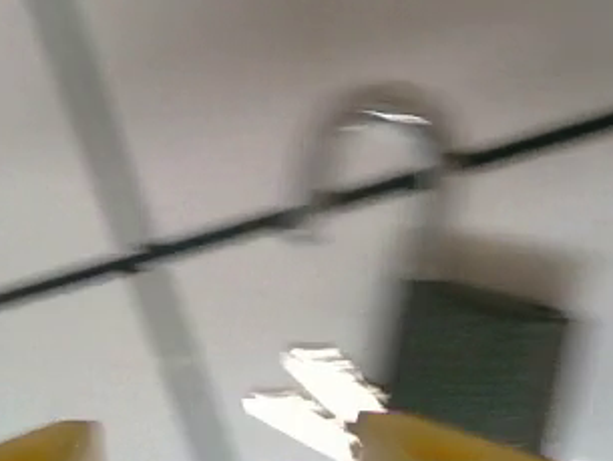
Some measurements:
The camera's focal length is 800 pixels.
**Question:** What is the distance between the camera and point (453,119)?
**Answer:** 5.6 in

**Question:** Can you tell how far the padlock @ (479,355) is from the camera?
**Answer:** 5.8 in

**Question:** i need the depth for point (535,302)
**Answer:** 5.9 in

**Question:** How far is point (336,176) from where the picture was taken?
**Answer:** 5.8 in

**Question:** Is distance camera to point (145,75) smaller than 10 in?
**Answer:** yep

**Question:** What's the range from the camera to point (364,97)?
**Answer:** 5.7 in

